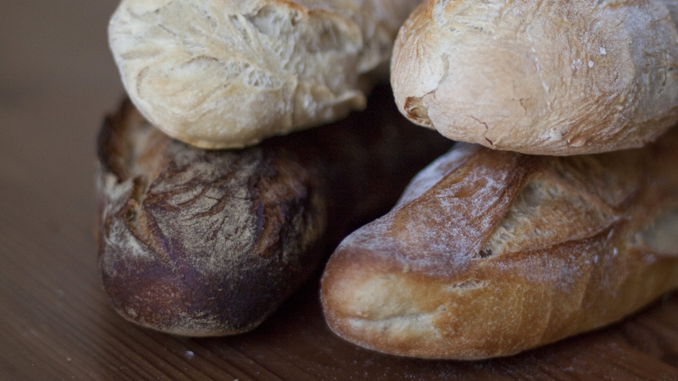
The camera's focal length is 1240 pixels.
- I need the width of the dark browned loaf at (239, 213).
- 0.088 meters.
- How long would a straight line from the dark browned loaf at (239, 213) to the pale crusty loaf at (574, 225) be?
- 0.115 meters.
- How far away does the pale crusty loaf at (574, 225) sit from the point where this was shot?
- 0.431 meters.
